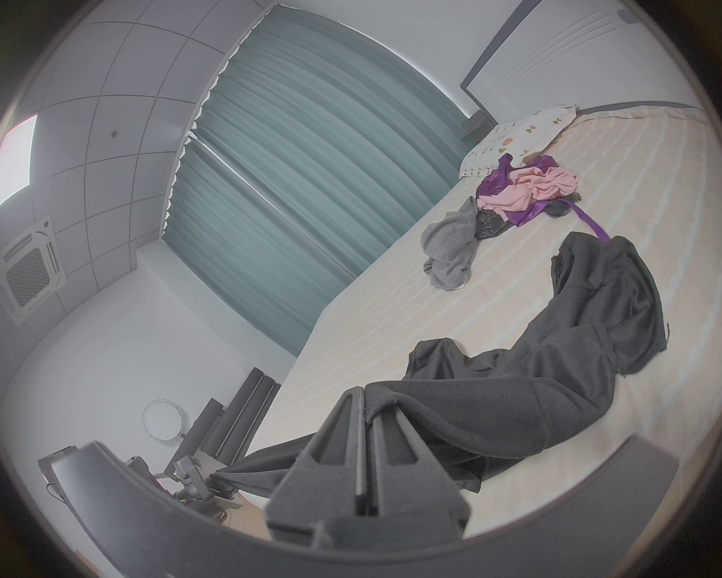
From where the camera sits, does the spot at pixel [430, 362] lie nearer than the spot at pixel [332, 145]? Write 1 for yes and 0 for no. 1
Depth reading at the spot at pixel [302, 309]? 7.5 ft.
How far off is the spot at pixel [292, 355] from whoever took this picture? 9.2 ft.
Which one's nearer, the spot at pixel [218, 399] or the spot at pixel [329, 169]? The spot at pixel [329, 169].
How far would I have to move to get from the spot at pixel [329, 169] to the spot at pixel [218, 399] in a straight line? 9.5 ft.
